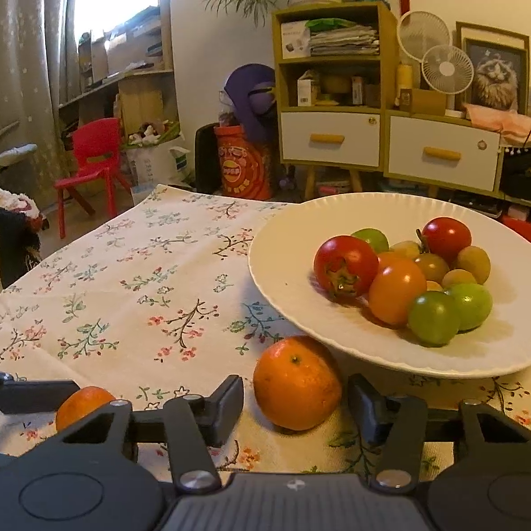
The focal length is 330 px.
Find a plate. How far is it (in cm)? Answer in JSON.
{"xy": [527, 324], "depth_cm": 15.7}
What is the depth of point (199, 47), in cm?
126.0
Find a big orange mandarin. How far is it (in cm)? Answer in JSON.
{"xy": [296, 376], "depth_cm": 13.7}
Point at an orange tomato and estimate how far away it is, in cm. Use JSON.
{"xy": [400, 281], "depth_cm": 17.4}
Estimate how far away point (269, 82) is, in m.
1.09
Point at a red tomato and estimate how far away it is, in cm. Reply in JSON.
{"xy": [345, 265], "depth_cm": 18.3}
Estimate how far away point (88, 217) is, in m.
1.47
